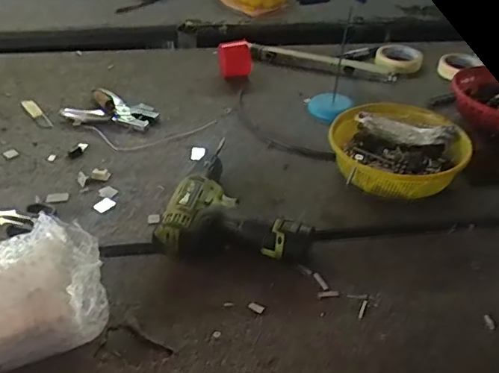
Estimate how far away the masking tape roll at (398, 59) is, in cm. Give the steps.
Edges: (376, 52), (422, 64)
Physical span parallel to the image plane: about 10.2 cm
Span in the image = sqrt((422 - 376)^2 + (64 - 52)^2) = 48 px
Focal length: about 510 px
Depth = focal length * physical span / span in the image = 510 * 10.2 / 48 = 108.4 cm
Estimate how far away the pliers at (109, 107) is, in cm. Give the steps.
Edges: (60, 109), (157, 120)
Physical span parallel to the image plane: about 16.9 cm
Span in the image = sqrt((157 - 60)^2 + (120 - 109)^2) = 98 px
Depth = focal length * physical span / span in the image = 510 * 16.9 / 98 = 87.9 cm
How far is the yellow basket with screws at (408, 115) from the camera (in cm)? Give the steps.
Edges: (327, 138), (473, 152)
Physical span parallel to the image plane: about 21.3 cm
Span in the image = sqrt((473 - 327)^2 + (152 - 138)^2) = 147 px
Depth = focal length * physical span / span in the image = 510 * 21.3 / 147 = 73.9 cm
